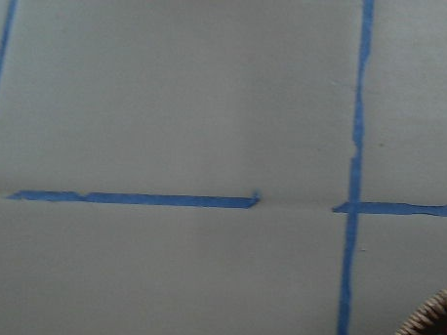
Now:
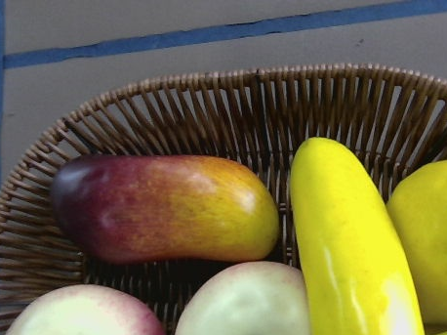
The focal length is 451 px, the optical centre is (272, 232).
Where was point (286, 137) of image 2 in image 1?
out of view
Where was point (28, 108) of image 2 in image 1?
[379, 248]
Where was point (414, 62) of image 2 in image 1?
out of view
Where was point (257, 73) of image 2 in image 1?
out of view
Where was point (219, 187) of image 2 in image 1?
out of view
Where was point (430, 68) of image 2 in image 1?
out of view
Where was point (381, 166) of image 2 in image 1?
out of view
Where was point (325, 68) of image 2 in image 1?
out of view
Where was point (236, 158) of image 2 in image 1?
out of view
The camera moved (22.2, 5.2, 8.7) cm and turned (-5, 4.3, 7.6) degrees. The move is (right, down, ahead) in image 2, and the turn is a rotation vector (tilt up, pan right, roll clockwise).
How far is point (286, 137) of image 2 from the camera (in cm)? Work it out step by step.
Same point in image 1: out of view, so can't triangulate
Depth ≈ 25.5 cm
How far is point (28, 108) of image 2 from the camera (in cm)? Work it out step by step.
Same point in image 1: (379, 248)
Lens distortion: small
Corrected for the turn = (379, 248) rotated by (5, -4.3, -7.6) degrees = (343, 197)
Disparity in x = 343 − 28 = 315 px
Pixels from centre = 343 − 272 = 71 px
Depth = (focal length × move right − pixels from centre × move ahead) ÷ disparity = (451 × 22.2 − 71 × 8.7) ÷ 315 = (10012.2 − 617.7) ÷ 315 = 9394.5 ÷ 315 = 29.8 cm
